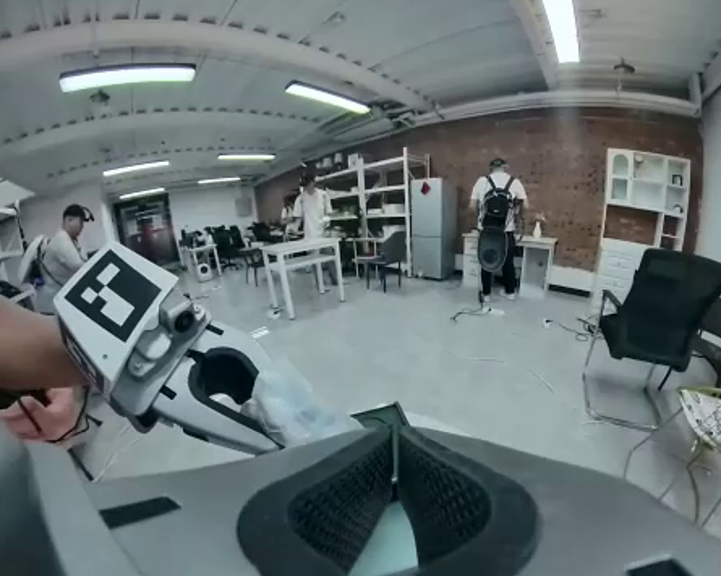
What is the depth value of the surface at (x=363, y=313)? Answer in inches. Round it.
Roughly 117 in.
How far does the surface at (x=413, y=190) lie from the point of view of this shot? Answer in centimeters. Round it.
Roughly 385 cm.
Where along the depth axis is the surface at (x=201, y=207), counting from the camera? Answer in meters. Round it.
Roughly 6.75 m.
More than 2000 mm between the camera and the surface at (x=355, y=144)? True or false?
True.
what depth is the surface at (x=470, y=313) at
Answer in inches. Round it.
Roughly 104 in.
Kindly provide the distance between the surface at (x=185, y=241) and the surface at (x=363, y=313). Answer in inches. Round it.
Roughly 237 in.
